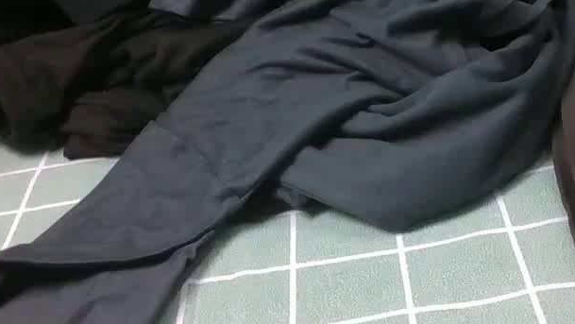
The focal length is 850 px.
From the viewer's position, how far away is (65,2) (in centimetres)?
53.4

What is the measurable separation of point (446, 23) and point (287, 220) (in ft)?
0.403

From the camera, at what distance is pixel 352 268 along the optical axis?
371 mm

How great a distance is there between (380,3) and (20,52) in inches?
8.74

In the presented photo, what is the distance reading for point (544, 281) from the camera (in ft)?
1.113

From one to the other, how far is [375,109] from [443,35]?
1.98 inches

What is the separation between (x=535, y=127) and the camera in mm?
398

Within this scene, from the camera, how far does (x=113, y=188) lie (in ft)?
1.396

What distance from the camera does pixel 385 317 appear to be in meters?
0.342

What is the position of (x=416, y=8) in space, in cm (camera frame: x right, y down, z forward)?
(6.3, -7.4, 40.7)

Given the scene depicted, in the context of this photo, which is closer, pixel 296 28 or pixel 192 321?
pixel 192 321

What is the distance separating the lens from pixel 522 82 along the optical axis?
0.393 metres

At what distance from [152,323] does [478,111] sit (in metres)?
0.173

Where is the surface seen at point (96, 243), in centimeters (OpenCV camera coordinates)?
(-8.7, 3.7, 40.0)

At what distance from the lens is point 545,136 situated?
406 millimetres

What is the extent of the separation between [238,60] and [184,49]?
41 millimetres

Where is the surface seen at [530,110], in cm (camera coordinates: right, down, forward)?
(11.4, -2.4, 39.3)

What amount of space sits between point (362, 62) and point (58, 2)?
0.221 m

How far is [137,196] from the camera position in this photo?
41.7cm
